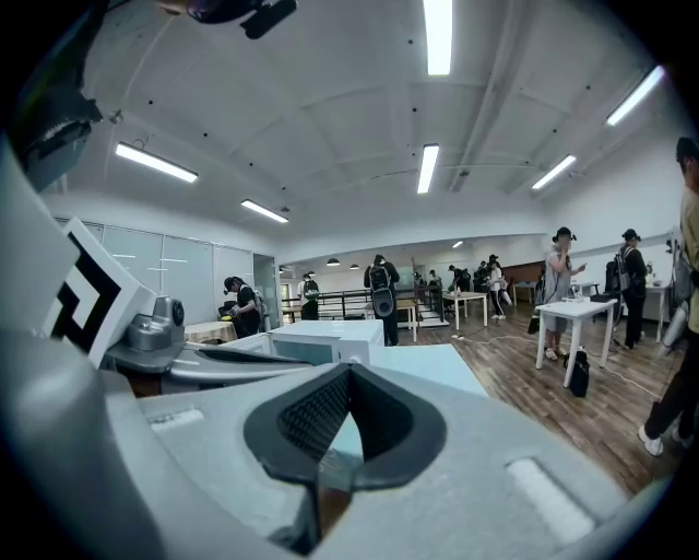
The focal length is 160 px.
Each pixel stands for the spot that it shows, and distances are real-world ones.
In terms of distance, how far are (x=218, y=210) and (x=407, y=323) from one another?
5.258 meters

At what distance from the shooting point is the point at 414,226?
3831 mm

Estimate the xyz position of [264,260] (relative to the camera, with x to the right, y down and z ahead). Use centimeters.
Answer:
(-251.4, -62.2, 443.3)

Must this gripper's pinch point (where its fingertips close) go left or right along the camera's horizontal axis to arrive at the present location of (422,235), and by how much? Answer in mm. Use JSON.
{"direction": "right", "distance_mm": 1729}

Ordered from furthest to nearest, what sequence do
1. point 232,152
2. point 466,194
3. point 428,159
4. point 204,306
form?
point 466,194, point 204,306, point 232,152, point 428,159

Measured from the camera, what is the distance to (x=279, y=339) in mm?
605

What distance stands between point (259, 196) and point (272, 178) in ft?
1.945

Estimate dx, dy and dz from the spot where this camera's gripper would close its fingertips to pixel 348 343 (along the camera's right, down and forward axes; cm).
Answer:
(-0.1, 13.2, 37.1)

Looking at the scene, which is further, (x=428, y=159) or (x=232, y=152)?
(x=232, y=152)

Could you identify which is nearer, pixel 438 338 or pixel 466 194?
pixel 438 338

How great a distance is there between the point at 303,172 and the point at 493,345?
4776mm

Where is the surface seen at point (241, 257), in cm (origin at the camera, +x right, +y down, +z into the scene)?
(-269.4, -60.8, 359.4)

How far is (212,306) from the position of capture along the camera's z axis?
8.998 feet

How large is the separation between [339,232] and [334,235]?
0.149 m

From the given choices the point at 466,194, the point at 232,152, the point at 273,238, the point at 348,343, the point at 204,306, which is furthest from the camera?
the point at 273,238

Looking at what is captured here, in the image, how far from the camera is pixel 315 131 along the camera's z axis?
6.822ft

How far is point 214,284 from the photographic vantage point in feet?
9.342

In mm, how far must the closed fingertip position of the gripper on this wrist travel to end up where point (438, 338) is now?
3397

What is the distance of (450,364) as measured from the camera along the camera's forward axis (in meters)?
0.679

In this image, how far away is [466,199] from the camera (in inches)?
135.69

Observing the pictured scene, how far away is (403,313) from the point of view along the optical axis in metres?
4.112

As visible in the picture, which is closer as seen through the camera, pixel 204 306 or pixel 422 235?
pixel 204 306

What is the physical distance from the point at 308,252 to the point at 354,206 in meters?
1.806

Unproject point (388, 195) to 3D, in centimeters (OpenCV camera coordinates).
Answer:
(95.6, -227.9, 397.1)

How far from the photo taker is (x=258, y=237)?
13.601 feet

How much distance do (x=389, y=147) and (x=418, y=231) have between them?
2043mm

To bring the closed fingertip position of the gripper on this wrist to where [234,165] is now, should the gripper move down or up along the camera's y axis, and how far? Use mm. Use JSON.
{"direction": "up", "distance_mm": 2228}
